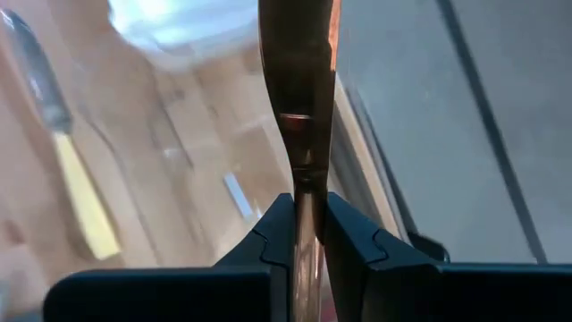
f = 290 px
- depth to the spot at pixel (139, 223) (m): 0.255
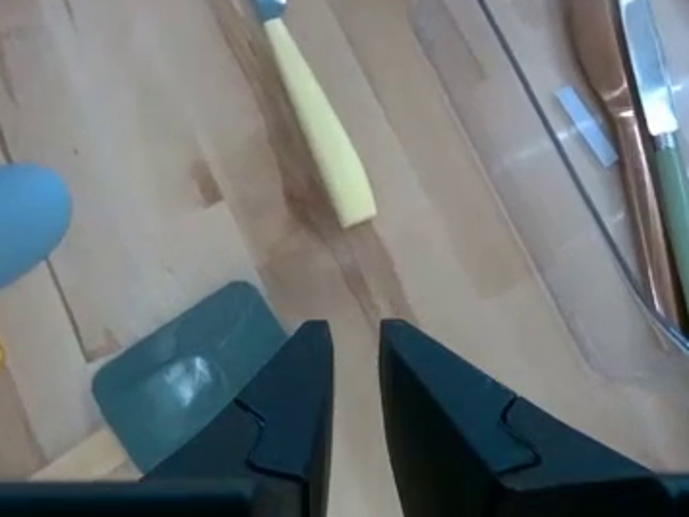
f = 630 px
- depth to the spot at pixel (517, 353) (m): 0.296
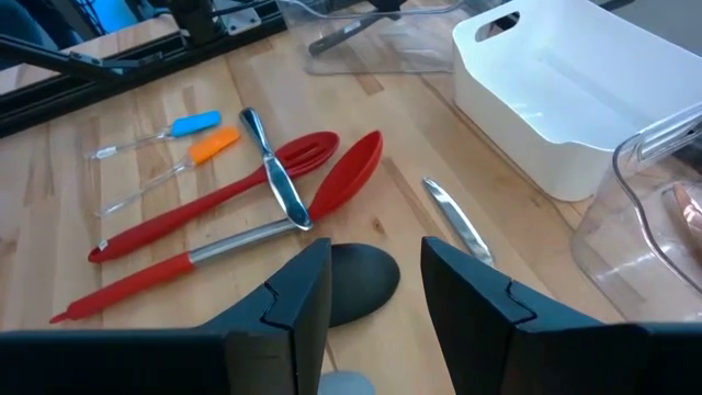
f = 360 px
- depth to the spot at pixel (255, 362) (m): 0.041
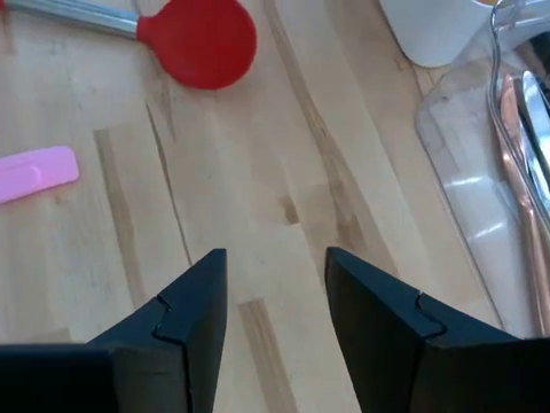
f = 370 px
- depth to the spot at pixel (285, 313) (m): 0.264
